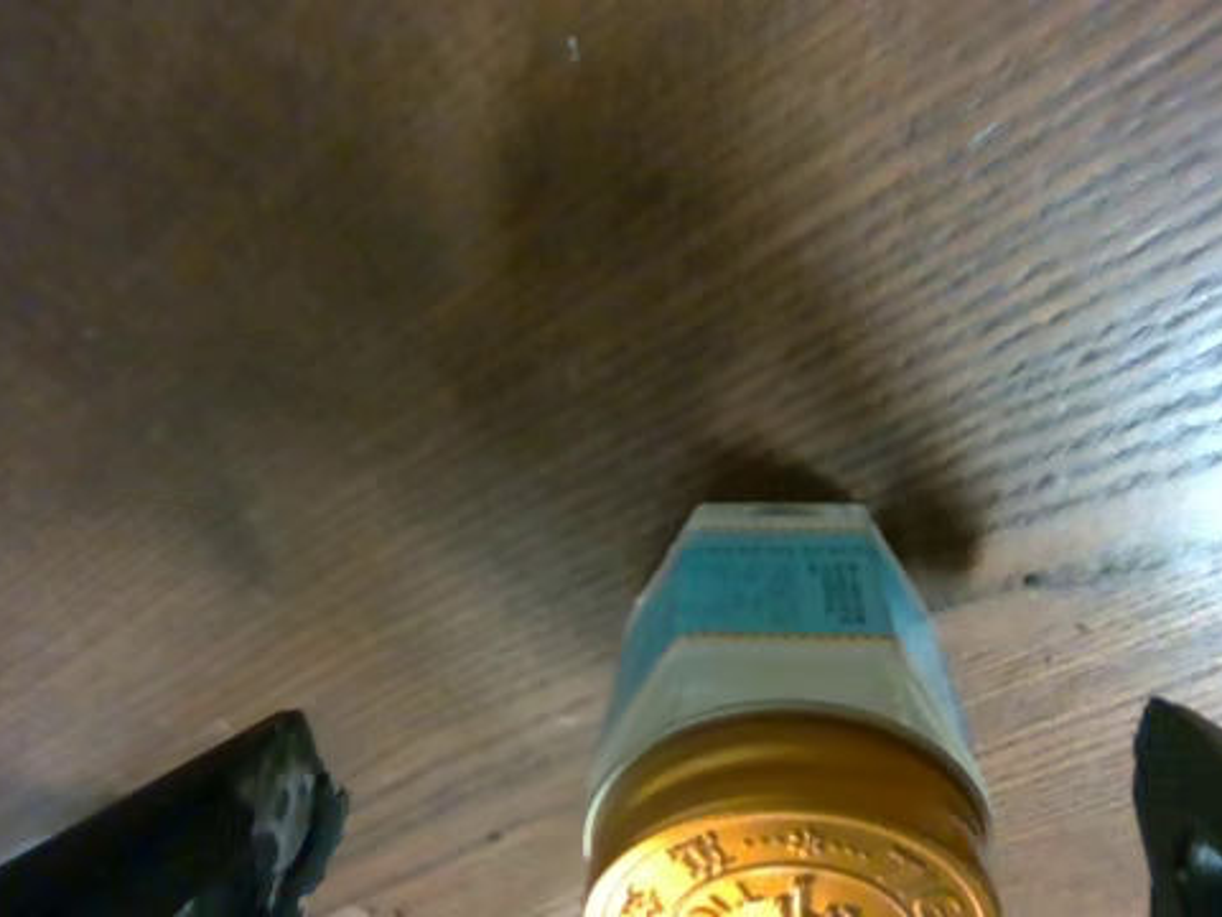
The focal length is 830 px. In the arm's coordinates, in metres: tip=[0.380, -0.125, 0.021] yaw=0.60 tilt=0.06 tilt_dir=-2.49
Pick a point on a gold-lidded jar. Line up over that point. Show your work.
Gold-lidded jar: pixel (780, 742)
Spot straight below the gripper: (707, 602)
Offset right in the image ≈ 0.009 m
Offset up in the image ≈ 0.017 m (measured in the arm's xy plane; from this camera angle, the point appears below the landing spot)
Image right, in the arm's axes = (cos(yaw), sin(yaw)) = (cos(0.60), sin(0.60)) = (0.825, 0.565)
Image up, in the arm's axes = (-sin(yaw), cos(yaw)) = (-0.565, 0.825)
Move = offset right × image right + offset up × image up = 0.009 × (0.825, 0.565) + 0.017 × (-0.565, 0.825) = (-0.002, 0.019) m
Goal = tip + move = (0.380, -0.125) + (-0.002, 0.019) = (0.378, -0.106) m
Length of the move = √((-0.002)² + 0.019²) = 0.019 m
Lined up before moving (within 0.02 m)? 0.019 < 0.02, so yes
